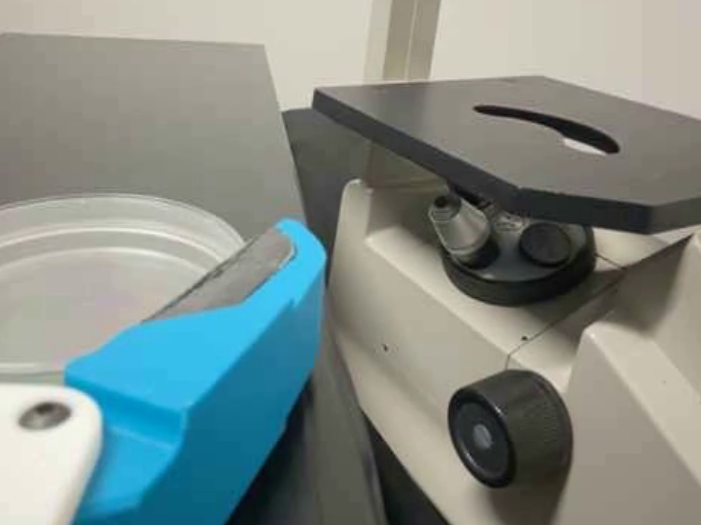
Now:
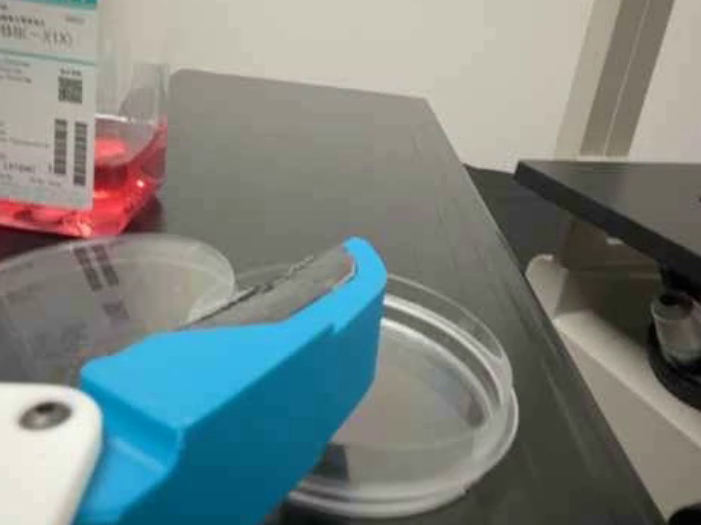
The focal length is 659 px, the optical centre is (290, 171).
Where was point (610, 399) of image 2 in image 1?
[412, 303]
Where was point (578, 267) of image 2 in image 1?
[382, 185]
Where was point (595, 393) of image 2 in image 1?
[401, 300]
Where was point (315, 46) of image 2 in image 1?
[167, 2]
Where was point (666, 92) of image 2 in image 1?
[504, 22]
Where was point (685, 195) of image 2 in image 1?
[460, 106]
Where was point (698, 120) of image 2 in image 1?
[535, 47]
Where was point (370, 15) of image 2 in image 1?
out of view
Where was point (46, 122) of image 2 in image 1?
out of view
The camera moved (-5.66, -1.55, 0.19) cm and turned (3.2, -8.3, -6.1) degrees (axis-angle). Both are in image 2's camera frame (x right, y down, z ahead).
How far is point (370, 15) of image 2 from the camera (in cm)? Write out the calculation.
Match in image 1: out of view, so can't triangulate
Estimated depth ~ 111.3 cm
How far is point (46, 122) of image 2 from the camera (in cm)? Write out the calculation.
Match in image 1: out of view, so can't triangulate
Estimated depth ~ 25.7 cm
